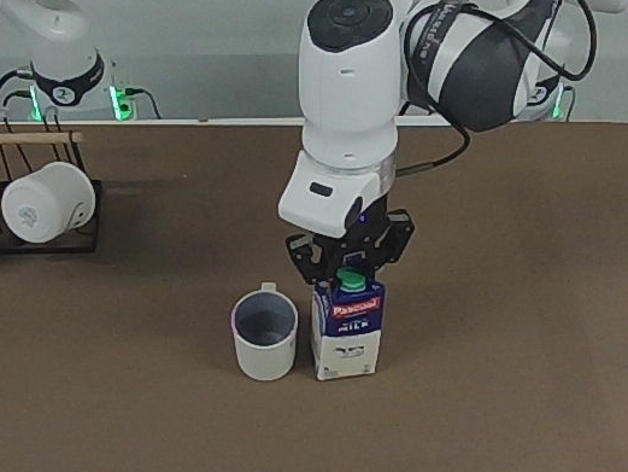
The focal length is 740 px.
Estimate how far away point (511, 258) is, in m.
1.10
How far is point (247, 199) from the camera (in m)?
1.15
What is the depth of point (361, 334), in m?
0.88
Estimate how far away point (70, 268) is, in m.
1.07
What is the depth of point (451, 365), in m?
0.99
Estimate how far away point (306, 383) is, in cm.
96.7
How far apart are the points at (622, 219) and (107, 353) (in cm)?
78.8
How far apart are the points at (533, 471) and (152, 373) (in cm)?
49.6
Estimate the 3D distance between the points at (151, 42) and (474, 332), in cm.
122.3
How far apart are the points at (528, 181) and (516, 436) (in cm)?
43.5
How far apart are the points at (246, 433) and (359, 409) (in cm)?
14.7
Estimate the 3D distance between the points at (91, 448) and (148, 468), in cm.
7.8
